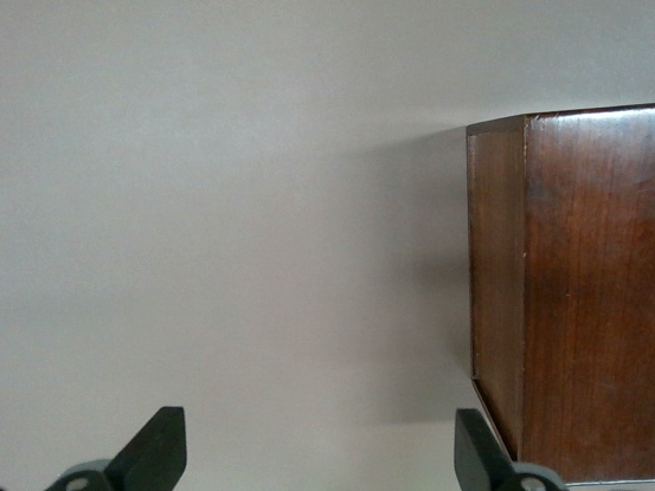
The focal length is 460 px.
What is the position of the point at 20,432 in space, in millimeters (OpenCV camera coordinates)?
(-461, 282, 698)

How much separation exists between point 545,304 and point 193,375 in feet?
1.599

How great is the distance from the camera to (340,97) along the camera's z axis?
22.30 inches

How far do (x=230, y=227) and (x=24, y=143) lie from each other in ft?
0.931

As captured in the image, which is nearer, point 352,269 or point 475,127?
point 475,127

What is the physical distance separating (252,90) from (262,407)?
17.10 inches

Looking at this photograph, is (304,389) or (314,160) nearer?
(314,160)

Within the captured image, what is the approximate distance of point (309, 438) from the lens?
66.7cm

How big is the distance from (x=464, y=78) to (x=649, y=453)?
17.38 inches

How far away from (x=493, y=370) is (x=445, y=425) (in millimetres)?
184

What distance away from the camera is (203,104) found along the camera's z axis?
58.1 centimetres

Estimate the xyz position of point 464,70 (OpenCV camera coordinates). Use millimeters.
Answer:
(165, -210, 548)

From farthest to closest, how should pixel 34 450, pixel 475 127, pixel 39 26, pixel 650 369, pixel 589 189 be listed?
pixel 34 450
pixel 39 26
pixel 475 127
pixel 650 369
pixel 589 189

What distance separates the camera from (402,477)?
2.197 ft

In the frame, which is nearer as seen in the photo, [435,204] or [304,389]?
[435,204]

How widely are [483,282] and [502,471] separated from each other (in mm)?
433

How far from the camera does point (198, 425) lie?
2.216 feet

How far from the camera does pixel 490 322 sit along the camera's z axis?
0.504 metres

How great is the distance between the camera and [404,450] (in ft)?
2.165

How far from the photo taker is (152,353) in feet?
2.154

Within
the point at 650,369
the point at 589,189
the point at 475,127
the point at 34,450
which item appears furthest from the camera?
the point at 34,450

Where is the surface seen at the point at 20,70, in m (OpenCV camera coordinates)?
(-0.379, -0.217, 0.589)

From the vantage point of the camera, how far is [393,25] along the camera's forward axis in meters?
0.544
